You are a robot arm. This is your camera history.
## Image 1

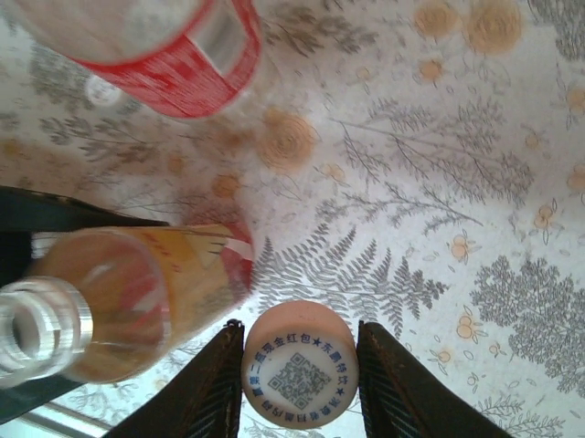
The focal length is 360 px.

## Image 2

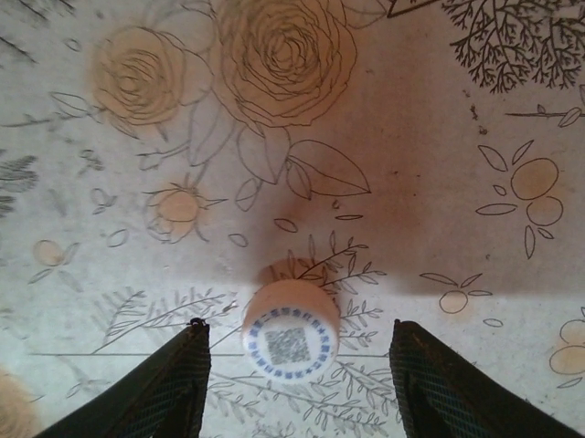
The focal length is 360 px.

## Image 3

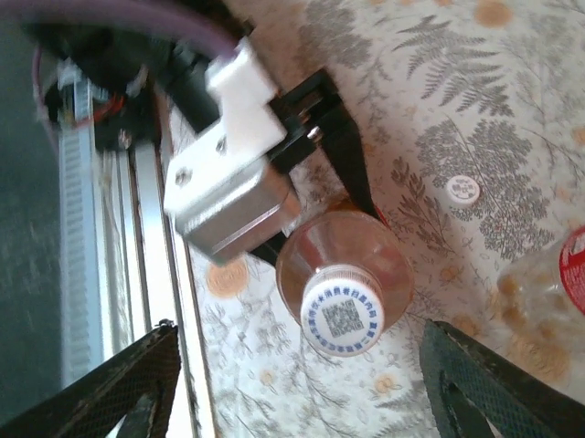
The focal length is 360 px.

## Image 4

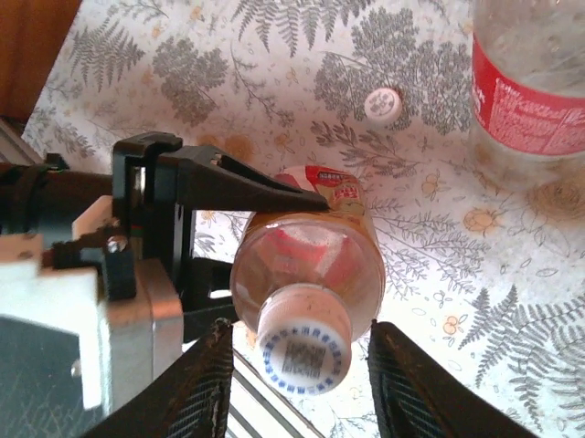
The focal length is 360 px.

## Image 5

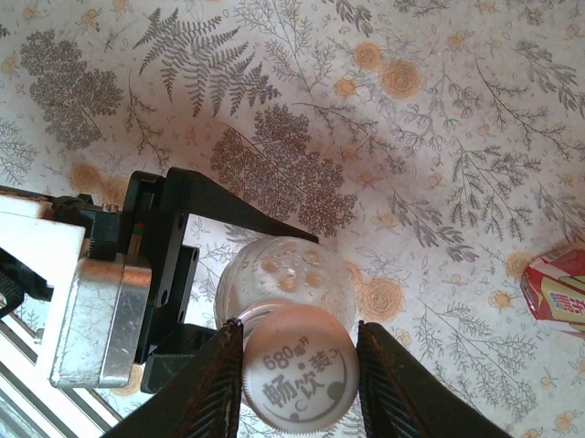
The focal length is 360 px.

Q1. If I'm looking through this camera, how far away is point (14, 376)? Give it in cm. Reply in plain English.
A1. I'd say 35.2 centimeters.

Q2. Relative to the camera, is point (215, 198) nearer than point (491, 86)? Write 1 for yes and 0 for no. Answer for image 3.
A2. 1

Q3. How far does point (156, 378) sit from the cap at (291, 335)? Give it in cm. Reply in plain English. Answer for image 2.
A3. My estimate is 4.3 centimeters.

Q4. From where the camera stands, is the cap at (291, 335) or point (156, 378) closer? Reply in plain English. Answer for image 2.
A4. Point (156, 378).

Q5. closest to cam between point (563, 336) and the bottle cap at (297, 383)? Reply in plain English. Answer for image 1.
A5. The bottle cap at (297, 383) is the nearer one.

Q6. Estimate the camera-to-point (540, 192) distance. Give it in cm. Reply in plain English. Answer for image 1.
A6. 25.4 centimeters.

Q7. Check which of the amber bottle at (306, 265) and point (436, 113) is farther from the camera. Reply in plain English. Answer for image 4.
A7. Point (436, 113) is further.

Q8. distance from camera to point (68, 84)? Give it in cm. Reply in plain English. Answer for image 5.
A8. About 36.0 centimeters from the camera.

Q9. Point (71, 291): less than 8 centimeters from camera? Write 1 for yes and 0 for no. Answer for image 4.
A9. 0

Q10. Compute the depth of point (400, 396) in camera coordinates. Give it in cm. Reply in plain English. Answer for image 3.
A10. 27.9 centimeters, roughly.

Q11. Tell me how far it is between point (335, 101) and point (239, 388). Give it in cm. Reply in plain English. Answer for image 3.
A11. They're about 24.2 centimeters apart.

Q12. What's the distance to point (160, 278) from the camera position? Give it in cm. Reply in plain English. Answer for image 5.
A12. Somewhere near 17.5 centimeters.

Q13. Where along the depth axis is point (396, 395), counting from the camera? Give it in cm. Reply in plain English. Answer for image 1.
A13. Close to 6.1 centimeters.

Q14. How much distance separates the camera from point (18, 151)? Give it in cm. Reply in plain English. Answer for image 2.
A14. Depth: 10.8 centimeters.

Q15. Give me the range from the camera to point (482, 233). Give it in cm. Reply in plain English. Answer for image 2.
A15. 10.3 centimeters or so.

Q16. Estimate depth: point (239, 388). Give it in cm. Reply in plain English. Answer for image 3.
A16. Depth: 29.6 centimeters.

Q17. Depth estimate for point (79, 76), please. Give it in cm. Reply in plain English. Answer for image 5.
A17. Around 36.0 centimeters.

